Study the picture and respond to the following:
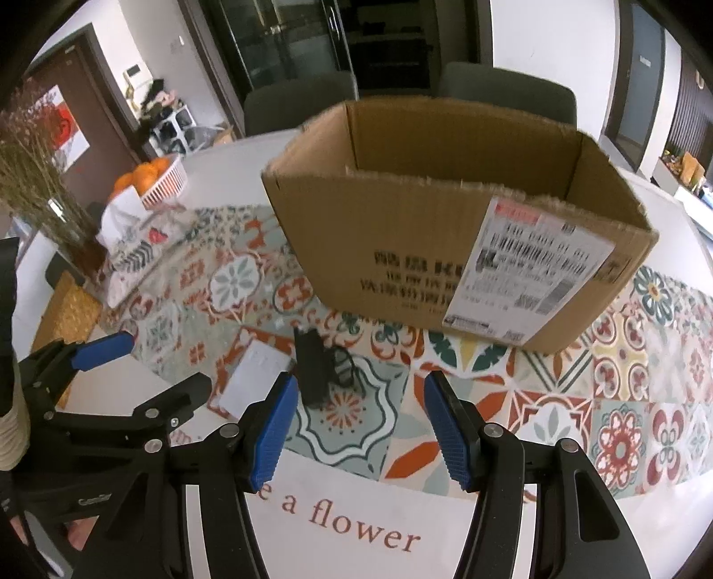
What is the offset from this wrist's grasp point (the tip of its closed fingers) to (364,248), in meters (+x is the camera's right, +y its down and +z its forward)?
(0.002, -0.073, 0.040)

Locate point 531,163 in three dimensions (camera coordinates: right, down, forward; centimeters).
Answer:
(16.1, -13.5, 19.6)

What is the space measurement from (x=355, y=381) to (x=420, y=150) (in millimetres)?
227

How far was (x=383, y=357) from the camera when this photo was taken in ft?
0.788

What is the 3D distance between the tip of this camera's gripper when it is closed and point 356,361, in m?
0.114

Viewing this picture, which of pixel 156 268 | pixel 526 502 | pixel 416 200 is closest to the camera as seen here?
pixel 416 200

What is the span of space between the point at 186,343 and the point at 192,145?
184.8 centimetres

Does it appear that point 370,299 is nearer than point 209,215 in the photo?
Yes

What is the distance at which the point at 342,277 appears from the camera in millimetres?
208

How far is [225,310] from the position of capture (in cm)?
30.1

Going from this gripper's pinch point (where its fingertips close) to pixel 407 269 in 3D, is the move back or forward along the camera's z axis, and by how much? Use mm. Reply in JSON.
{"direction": "forward", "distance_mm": 44}

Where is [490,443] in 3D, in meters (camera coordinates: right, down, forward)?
(0.040, 0.042, 0.070)

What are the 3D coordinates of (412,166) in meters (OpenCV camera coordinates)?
(0.054, -0.144, 0.253)

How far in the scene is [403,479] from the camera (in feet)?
0.604

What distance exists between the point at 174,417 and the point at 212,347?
19.5 centimetres

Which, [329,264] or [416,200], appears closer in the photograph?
[416,200]

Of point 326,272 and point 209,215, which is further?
point 209,215

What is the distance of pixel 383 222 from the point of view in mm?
145

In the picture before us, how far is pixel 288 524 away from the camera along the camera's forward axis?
0.572 ft

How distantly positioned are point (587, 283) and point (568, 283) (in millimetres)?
13

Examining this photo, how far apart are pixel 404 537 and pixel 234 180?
61.1cm

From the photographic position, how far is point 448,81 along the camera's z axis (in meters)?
0.489

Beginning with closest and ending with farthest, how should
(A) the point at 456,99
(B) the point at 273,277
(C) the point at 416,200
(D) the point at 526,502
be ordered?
(C) the point at 416,200 < (D) the point at 526,502 < (B) the point at 273,277 < (A) the point at 456,99

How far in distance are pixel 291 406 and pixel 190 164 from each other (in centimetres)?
83.4

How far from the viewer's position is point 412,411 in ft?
0.693

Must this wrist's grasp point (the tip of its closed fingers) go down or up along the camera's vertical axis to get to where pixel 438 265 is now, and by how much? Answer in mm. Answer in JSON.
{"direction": "up", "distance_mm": 61}

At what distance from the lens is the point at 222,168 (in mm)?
525
